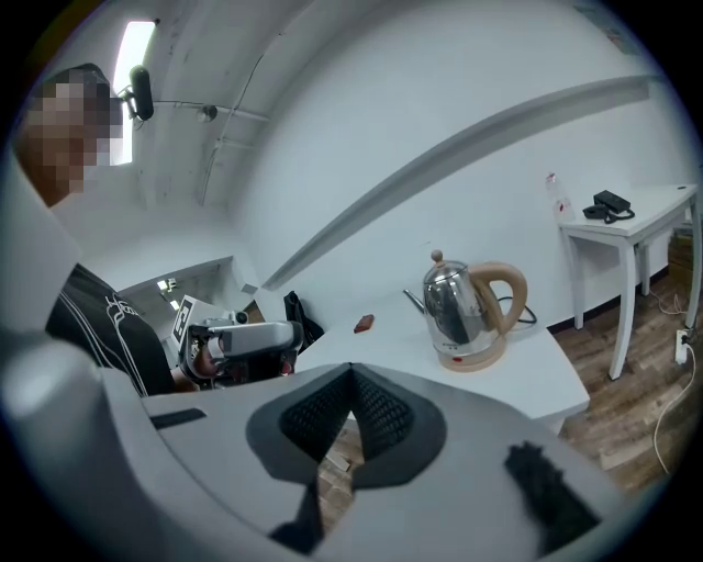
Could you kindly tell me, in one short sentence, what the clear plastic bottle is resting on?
The clear bottle is on the small white table by the wall.
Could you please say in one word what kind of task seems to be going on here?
Teleoperation
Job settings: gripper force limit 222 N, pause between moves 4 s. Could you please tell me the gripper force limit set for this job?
222 N
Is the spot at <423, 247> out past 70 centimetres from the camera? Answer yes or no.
yes
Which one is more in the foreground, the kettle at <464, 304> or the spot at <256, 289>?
the kettle at <464, 304>
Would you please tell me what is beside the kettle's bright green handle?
The handle is actually light tan, not green.
